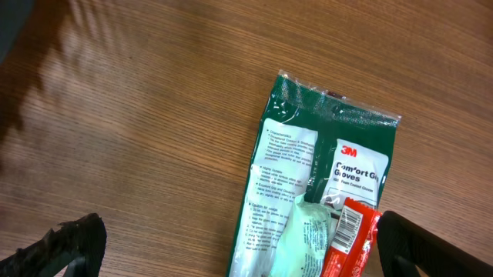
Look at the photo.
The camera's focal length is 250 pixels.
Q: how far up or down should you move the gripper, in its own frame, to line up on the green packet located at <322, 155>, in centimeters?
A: The up/down offset of the green packet located at <322, 155> from the tool axis, in the gripper's own frame, is 4.2 centimeters down.
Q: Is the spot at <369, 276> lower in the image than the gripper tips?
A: Yes.
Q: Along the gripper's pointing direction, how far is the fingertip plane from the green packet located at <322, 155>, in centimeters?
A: Roughly 12.9 centimeters.
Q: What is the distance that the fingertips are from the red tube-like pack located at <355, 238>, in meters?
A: approx 0.130 meters
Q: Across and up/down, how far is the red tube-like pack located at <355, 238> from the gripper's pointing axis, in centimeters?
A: Go 8.2 centimeters to the right and 7.8 centimeters down.
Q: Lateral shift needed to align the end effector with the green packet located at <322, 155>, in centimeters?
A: Best guess: 6.9 centimeters to the right.
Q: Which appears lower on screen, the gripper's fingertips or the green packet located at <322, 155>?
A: The gripper's fingertips are lower in the frame.
